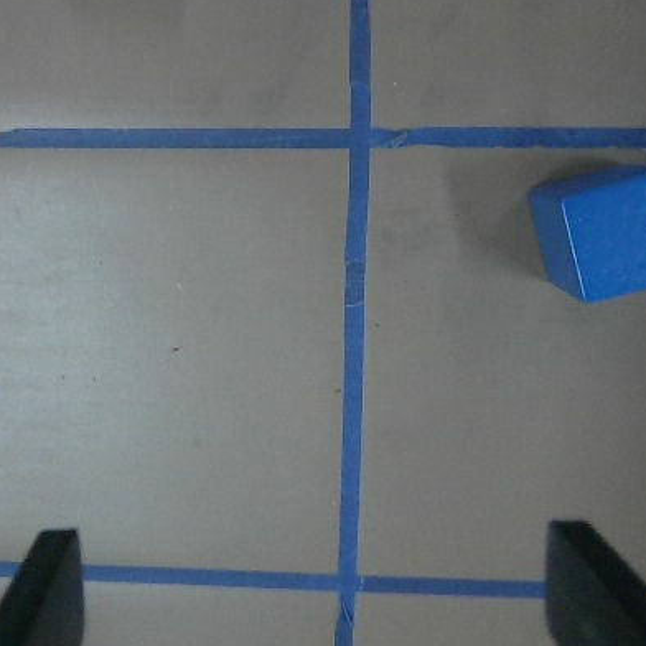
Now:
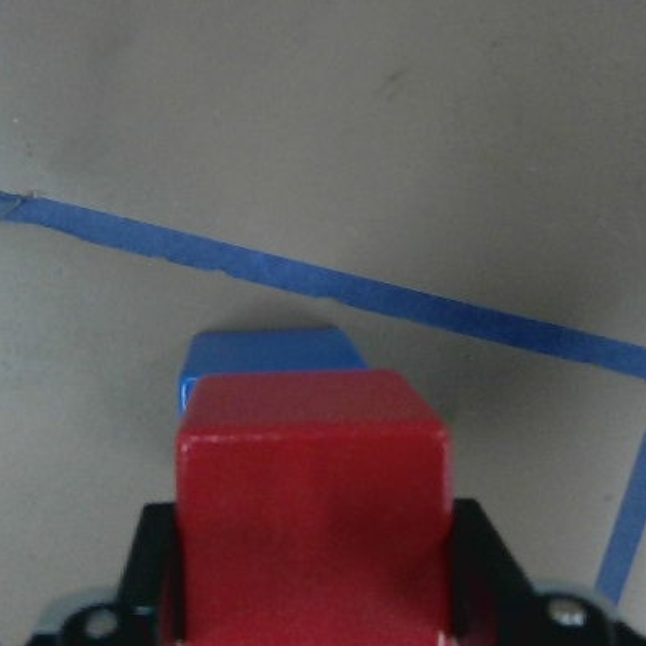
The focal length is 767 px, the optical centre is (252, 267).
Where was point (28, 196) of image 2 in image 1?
[411, 128]
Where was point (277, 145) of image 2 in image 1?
[560, 57]
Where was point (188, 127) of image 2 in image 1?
[502, 61]
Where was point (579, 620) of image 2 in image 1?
on the gripper
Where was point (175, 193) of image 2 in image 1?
[501, 104]
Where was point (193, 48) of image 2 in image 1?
[495, 11]
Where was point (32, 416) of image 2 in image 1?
[437, 265]
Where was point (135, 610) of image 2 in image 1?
on the gripper
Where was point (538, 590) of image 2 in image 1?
on the gripper
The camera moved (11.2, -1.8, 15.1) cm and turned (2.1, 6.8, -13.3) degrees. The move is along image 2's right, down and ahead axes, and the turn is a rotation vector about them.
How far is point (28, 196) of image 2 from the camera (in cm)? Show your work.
Same point in image 1: (411, 128)
Lens distortion: small
Without the rotation = (411, 128) rotated by (-2.1, -6.8, 13.3) degrees = (342, 188)
Parallax in x = 342 − 28 = 314 px
Pixels from centre = 342 − 252 = 90 px
Depth = (focal length × move right − pixels from centre × move ahead) ÷ parallax = (767 × 11.2 − 90 × 15.1) ÷ 314 = (8590.4 − 1359) ÷ 314 = 7231.4 ÷ 314 = 23.0 cm
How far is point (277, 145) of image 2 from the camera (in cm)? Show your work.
Same point in image 1: (560, 57)
Lens distortion: small
Without the rotation = (560, 57) rotated by (-2.1, -6.8, 13.3) degrees = (492, 157)
Parallax in x = 492 − 277 = 215 px
Pixels from centre = 492 − 252 = 240 px
Depth = (focal length × move right − pixels from centre × move ahead) ÷ parallax = (767 × 11.2 − 240 × 15.1) ÷ 215 = (8590.4 − 3624) ÷ 215 = 4966.4 ÷ 215 = 23.1 cm
